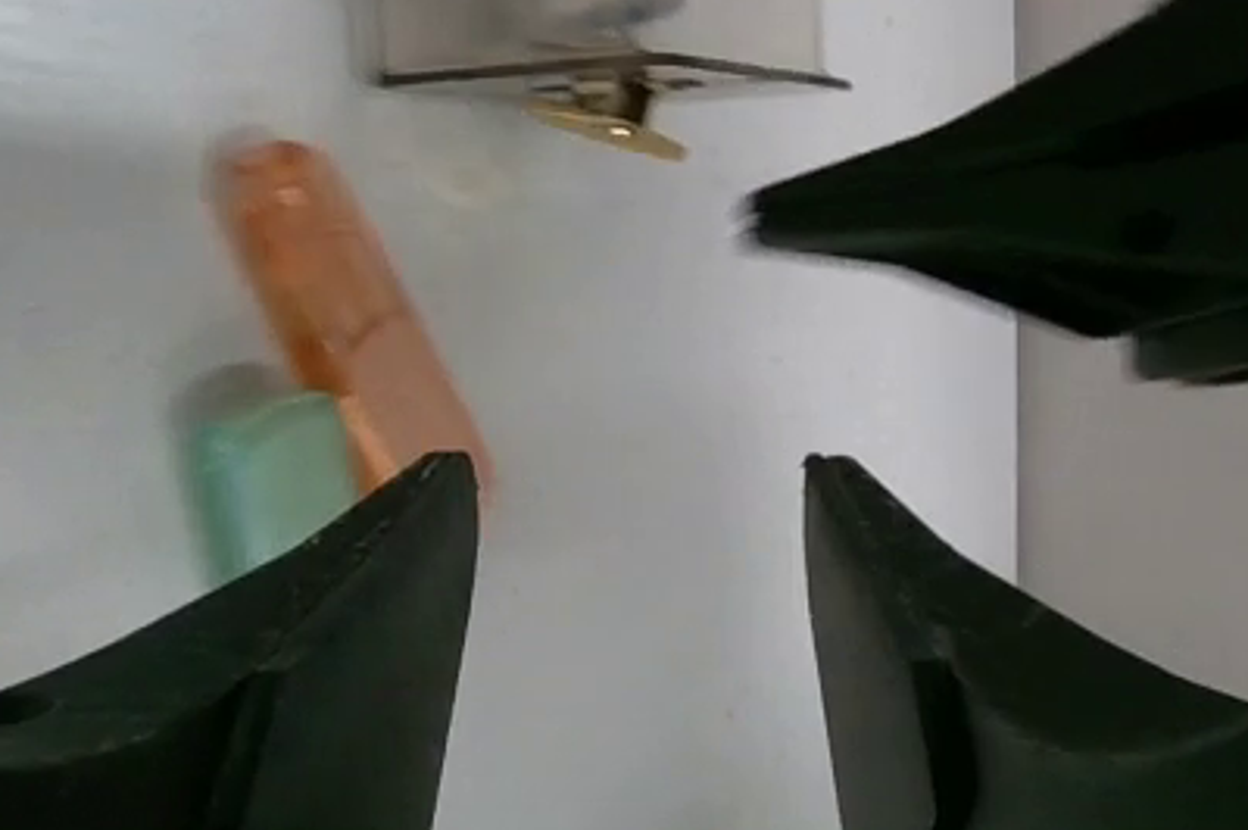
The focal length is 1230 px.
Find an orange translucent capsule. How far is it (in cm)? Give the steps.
Position in the image: (347, 329)
Opposite edges: (284, 355), (403, 293)
Apparent size = √((403 − 284)² + (355 − 293)²) = 134 px
Real size ≈ 2.4 cm
Distance from the camera = focal length × real size / apparent size = 1230 × 2.4 / 134 = 22.0 cm
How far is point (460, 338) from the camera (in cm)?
26.0
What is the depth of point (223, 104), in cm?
20.7
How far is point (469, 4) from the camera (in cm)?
26.3
